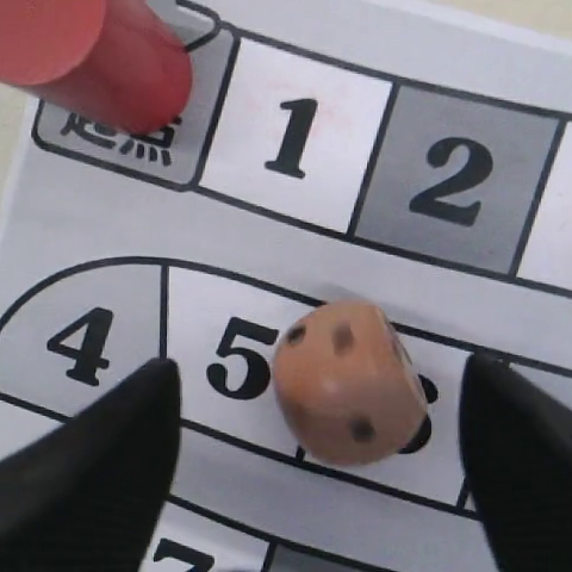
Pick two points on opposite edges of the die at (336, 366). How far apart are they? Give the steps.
True size: about 3.9 cm
Edges: (310, 314), (382, 459)
Apparent size = sqrt((382 - 310)^2 + (459 - 314)^2) = 162 px
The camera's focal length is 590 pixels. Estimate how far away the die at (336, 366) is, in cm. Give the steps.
Depth = focal length * true size / apparent size = 590 * 3.9 / 162 = 14.2 cm
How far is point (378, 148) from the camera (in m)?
0.166
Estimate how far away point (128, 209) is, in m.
0.175
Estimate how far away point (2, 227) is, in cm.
18.0
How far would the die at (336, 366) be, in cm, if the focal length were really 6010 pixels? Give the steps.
Depth = focal length * true size / apparent size = 6010 * 3.9 / 162 = 144.7 cm
